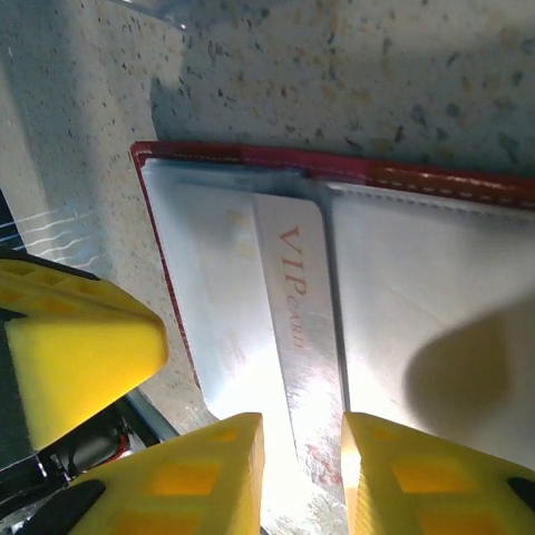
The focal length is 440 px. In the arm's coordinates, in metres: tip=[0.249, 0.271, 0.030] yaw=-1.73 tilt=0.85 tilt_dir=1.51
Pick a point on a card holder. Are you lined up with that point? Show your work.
Card holder: pixel (490, 295)
Where the gripper would land, going straight down: (357, 393)
Offset right in the picture ≈ 0.024 m
Offset up in the picture ≈ 0.038 m
Picture right, in the arm's axes = (cos(yaw), sin(yaw)) = (cos(-1.73), sin(-1.73)) = (-0.159, -0.987)
Picture up, in the arm's axes = (-sin(yaw), cos(yaw)) = (0.987, -0.159)
Move = offset right * picture right + offset up * picture up = 0.024 * (-0.159, -0.987) + 0.038 * (0.987, -0.159) = (0.034, -0.030) m
Goal = tip + move = (0.249, 0.271) + (0.034, -0.030) = (0.283, 0.241) m
Length of the move = sqrt(0.034^2 + (-0.030)^2) = 0.045 m
Lined up (within 0.02 m)? 0.045 >= 0.02, so no
